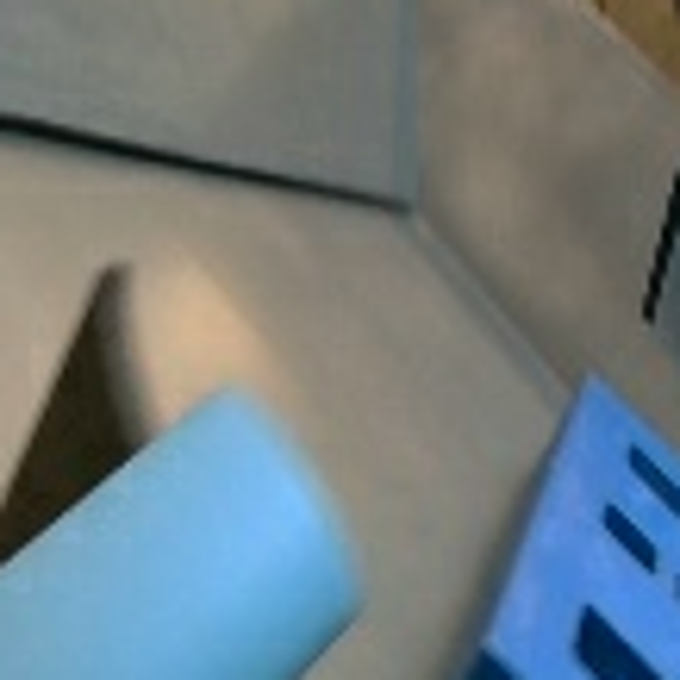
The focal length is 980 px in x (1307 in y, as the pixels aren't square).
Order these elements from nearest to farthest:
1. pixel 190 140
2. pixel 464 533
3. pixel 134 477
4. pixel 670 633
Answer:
pixel 134 477, pixel 670 633, pixel 464 533, pixel 190 140

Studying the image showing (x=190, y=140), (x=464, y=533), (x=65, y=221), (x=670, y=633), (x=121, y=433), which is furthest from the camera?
(x=190, y=140)

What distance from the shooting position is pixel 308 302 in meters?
0.455

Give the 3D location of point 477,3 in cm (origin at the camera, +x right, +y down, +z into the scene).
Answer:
(9.2, -17.0, 64.0)

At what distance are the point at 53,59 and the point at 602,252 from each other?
33.6 cm

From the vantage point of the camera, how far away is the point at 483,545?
40.2 centimetres

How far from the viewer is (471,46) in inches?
25.18

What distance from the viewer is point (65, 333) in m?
0.328

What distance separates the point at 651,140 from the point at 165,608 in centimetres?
49.2

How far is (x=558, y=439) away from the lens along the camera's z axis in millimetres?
414

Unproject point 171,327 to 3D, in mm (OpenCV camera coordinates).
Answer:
(-62, -4, 368)

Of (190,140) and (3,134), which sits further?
(190,140)

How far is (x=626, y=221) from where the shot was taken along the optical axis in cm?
58.2

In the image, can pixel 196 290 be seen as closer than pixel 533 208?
Yes

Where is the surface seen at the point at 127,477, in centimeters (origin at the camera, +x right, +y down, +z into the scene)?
(-3.6, 1.7, 17.2)

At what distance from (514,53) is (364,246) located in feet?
0.532

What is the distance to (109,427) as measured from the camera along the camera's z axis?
0.673 ft

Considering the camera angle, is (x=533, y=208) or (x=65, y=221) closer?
(x=65, y=221)

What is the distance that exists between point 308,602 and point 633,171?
46.9 centimetres

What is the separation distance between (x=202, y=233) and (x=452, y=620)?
172 millimetres

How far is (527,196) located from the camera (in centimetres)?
61.2

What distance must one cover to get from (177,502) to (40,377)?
0.154 meters

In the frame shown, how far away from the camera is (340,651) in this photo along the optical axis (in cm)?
30.5
